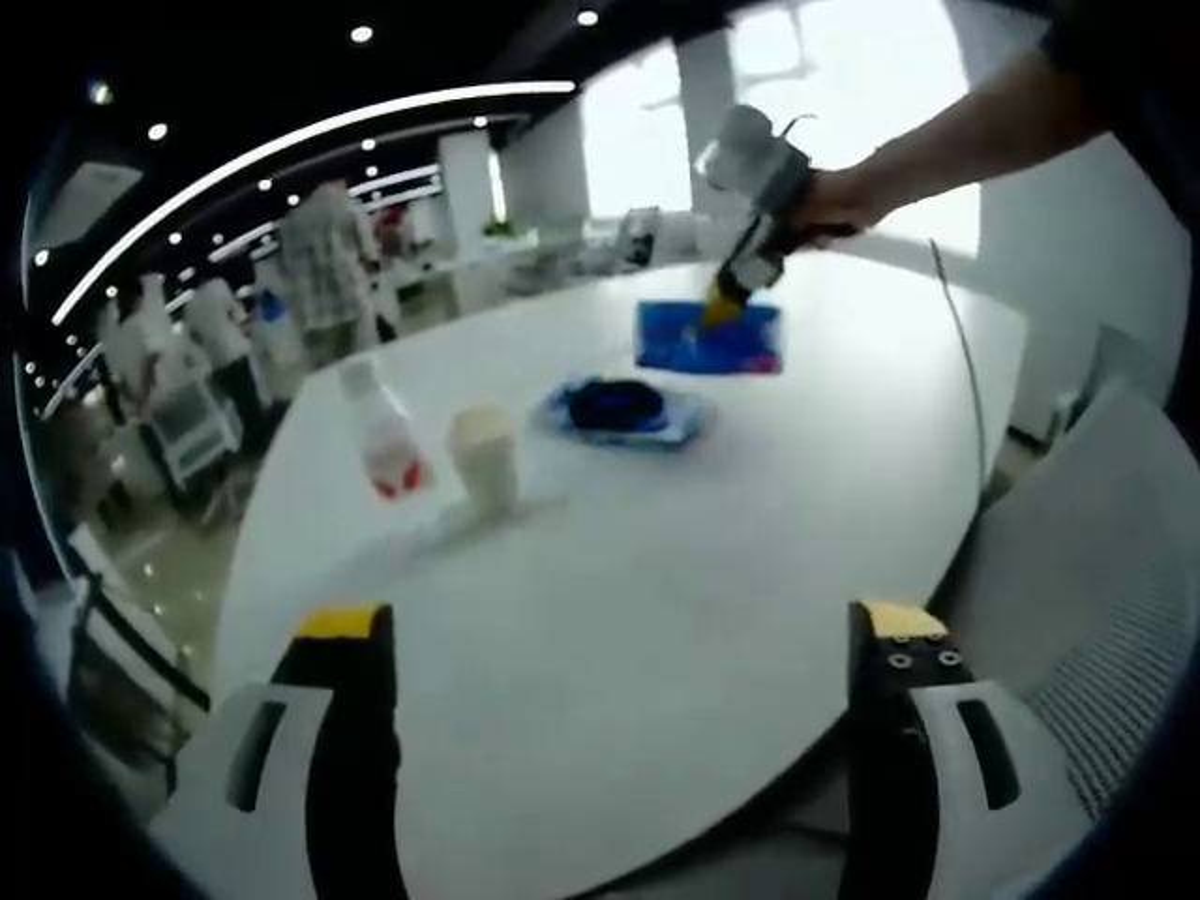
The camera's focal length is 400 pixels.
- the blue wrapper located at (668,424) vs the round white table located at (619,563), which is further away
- the blue wrapper
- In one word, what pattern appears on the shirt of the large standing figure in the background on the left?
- Checked
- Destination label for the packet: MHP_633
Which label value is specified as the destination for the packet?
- MHP_633
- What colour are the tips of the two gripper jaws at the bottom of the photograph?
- The tips of the two gripper jaws are yellow.
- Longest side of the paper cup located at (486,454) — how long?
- about 10.5 centimetres
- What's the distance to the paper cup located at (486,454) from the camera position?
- about 31.7 centimetres
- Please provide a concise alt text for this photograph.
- A person uses a hand-held gripper at a table bearing several items, while other people stand in the background of a bright indoor space.
